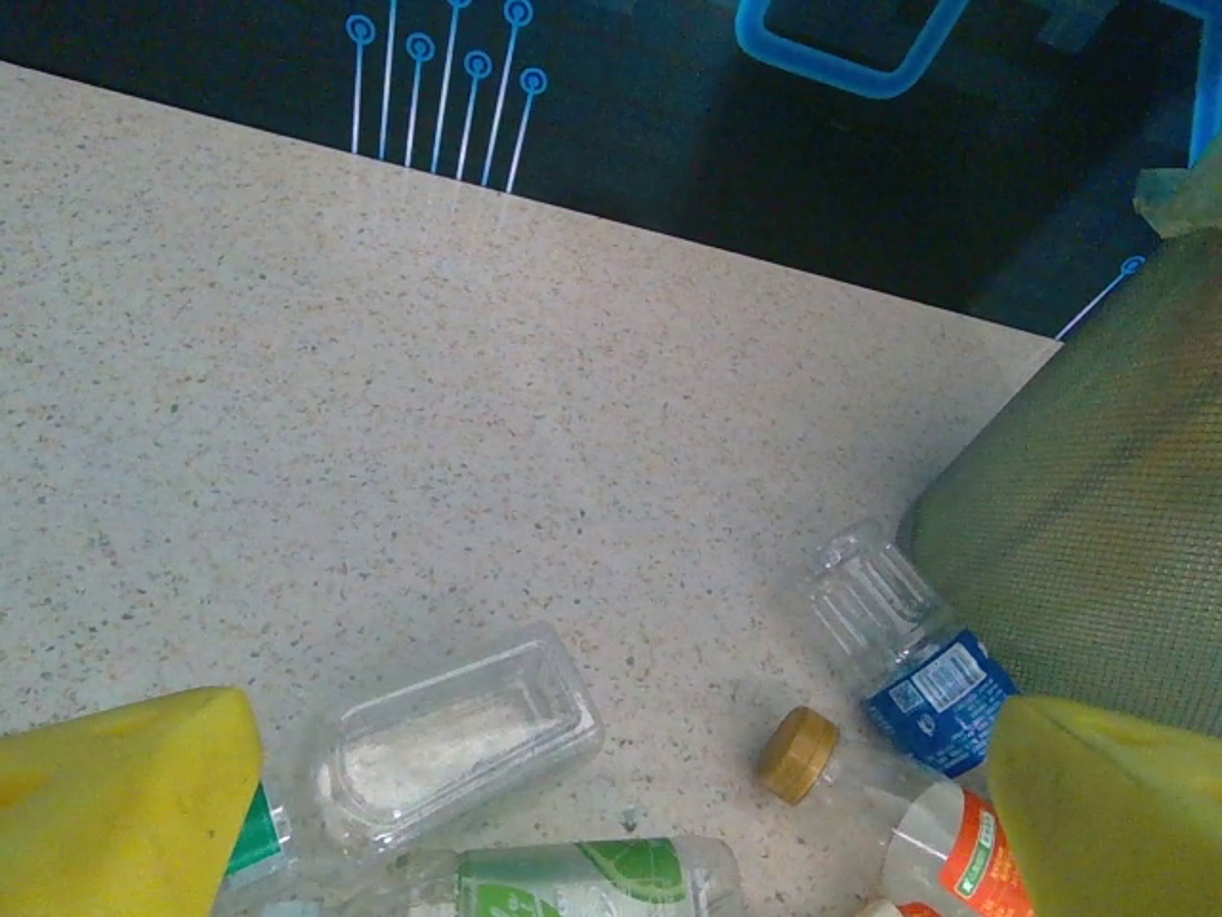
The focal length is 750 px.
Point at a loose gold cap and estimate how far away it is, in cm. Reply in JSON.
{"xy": [797, 753], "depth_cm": 31.3}
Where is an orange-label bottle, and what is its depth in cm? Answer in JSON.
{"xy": [967, 862], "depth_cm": 29.1}
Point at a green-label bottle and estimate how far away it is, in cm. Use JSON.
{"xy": [590, 877], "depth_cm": 24.8}
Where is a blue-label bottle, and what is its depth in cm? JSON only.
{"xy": [934, 688], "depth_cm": 33.6}
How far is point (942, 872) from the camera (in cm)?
29.3
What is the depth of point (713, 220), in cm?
56.9
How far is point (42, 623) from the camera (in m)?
0.29
